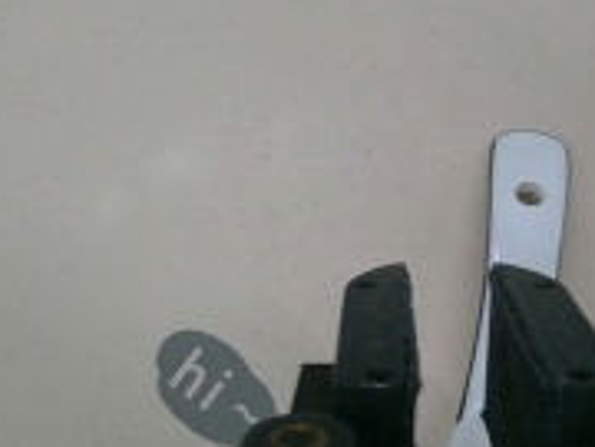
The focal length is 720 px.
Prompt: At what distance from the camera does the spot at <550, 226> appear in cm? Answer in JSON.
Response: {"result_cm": 15.2}

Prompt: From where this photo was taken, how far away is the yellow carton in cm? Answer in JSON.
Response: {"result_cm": null}

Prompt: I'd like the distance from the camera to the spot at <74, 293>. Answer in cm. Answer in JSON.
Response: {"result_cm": 16.9}

